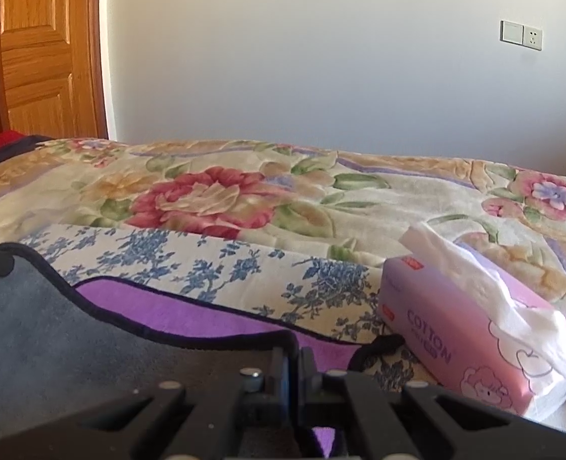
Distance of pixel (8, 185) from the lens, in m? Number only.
0.635
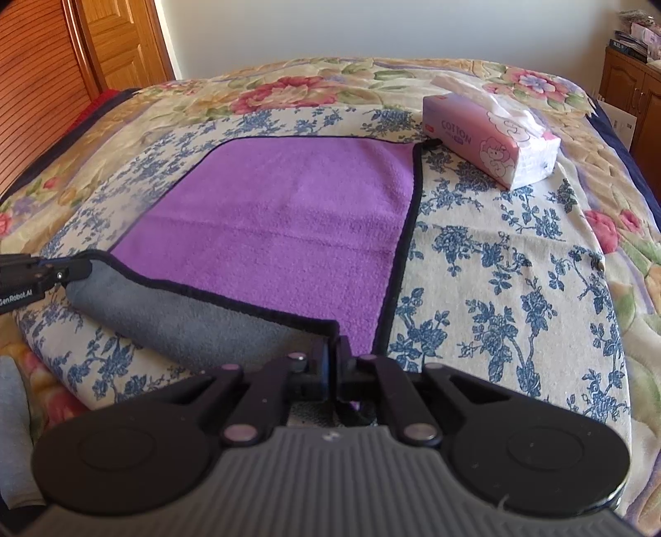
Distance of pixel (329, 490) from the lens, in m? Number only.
0.041
